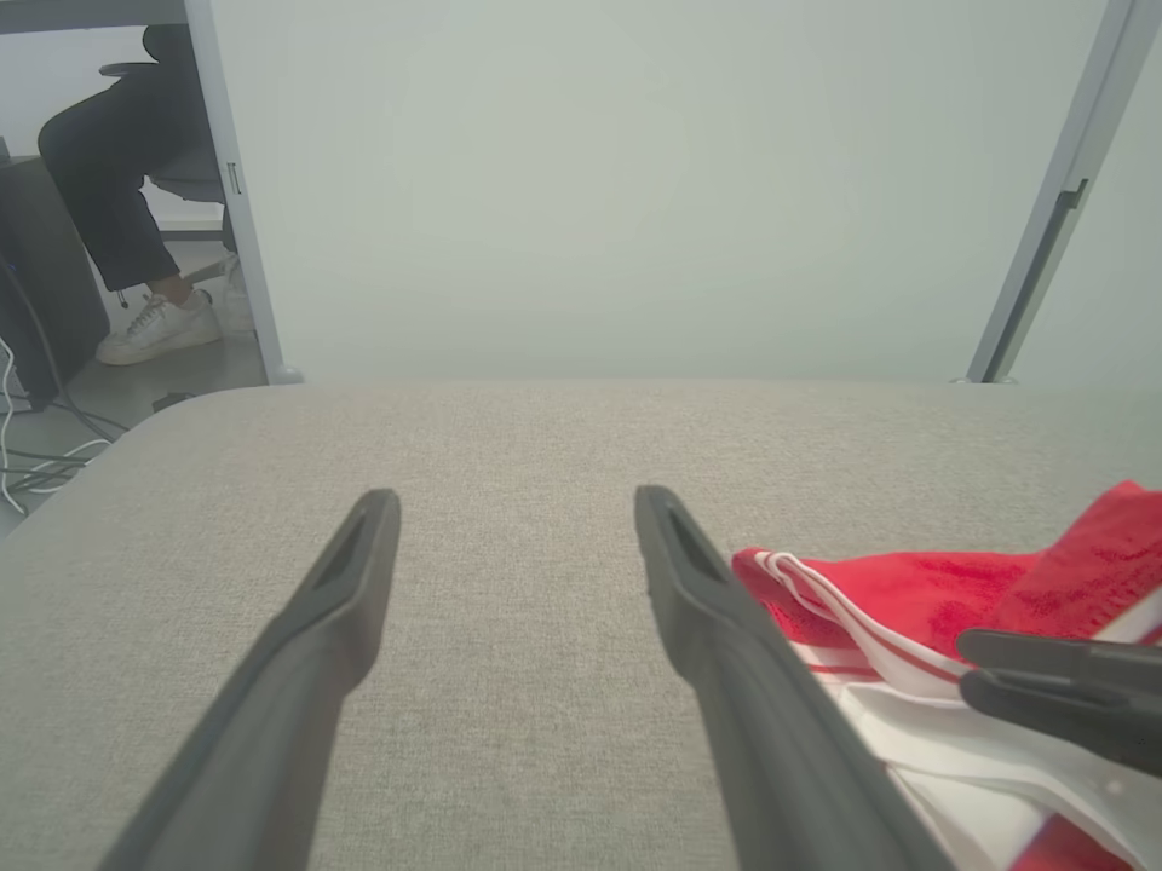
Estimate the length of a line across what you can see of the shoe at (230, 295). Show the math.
Actual size ~ 18.0 cm
Edges: (225, 270), (238, 333)
Apparent size = sqrt((238 - 225)**2 + (333 - 270)**2) = 64 px
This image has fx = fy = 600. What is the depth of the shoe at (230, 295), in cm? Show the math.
Distance from the camera = focal length * actual size / apparent size = 600 * 18.0 / 64 = 168.8 cm
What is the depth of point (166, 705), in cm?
23.7
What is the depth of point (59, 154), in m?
1.218
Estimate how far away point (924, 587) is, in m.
0.264
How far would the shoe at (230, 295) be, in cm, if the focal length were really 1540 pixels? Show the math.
Distance from the camera = focal length * actual size / apparent size = 1540 * 18.0 / 64 = 433.1 cm
